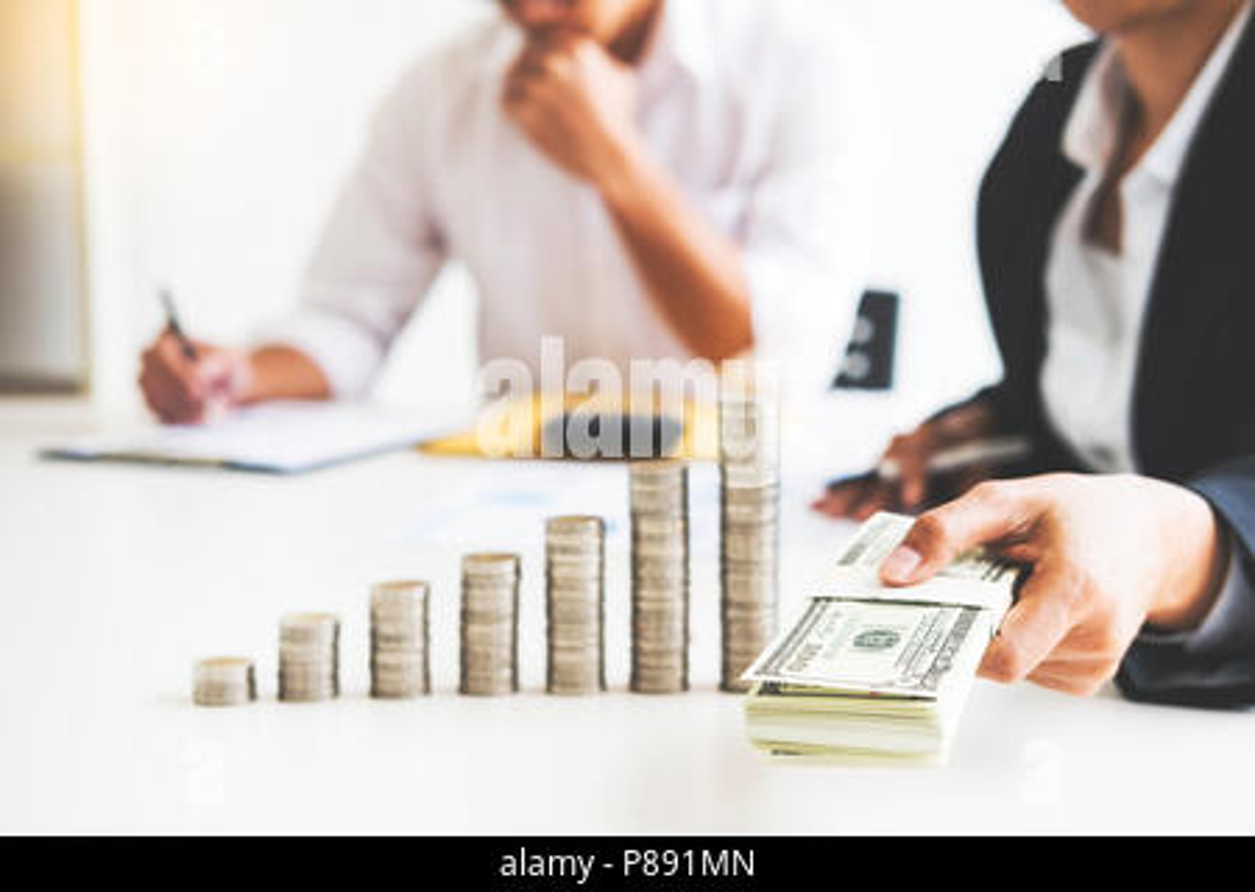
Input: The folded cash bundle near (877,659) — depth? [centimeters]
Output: The camera is 74.1 cm from the folded cash bundle near (877,659).
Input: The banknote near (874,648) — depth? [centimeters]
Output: The camera is 74.8 cm from the banknote near (874,648).
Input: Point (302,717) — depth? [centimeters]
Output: The camera is 82.8 cm from point (302,717).
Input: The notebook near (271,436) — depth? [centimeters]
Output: The camera is 135.7 cm from the notebook near (271,436).
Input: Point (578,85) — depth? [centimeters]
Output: The camera is 160.2 cm from point (578,85).
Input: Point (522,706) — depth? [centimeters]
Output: The camera is 84.0 cm from point (522,706).
